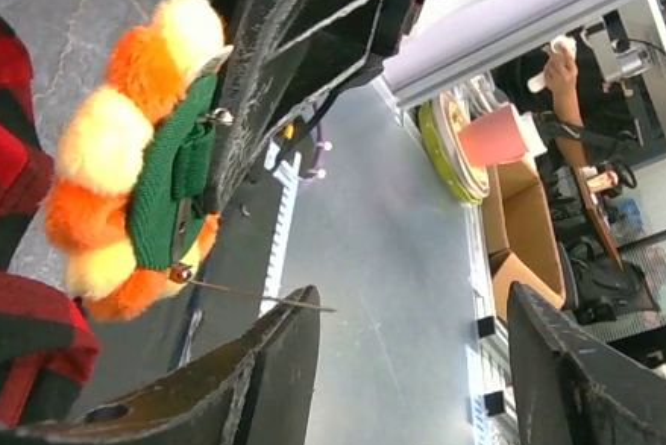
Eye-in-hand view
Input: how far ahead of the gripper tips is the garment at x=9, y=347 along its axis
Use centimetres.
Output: 2 cm.
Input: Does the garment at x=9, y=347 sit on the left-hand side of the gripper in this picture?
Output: Yes.
